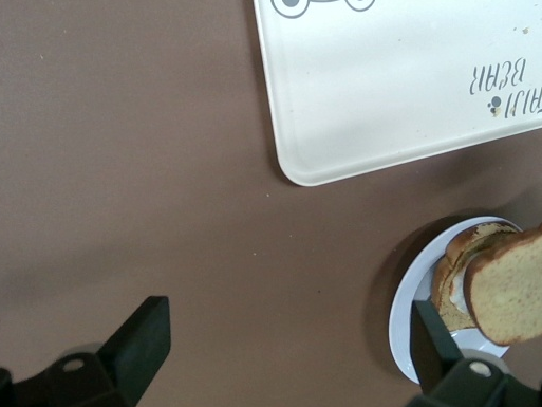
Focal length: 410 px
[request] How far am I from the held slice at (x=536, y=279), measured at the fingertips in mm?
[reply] 347
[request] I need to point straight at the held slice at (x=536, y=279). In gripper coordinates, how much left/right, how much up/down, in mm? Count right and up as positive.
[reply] 233, -74
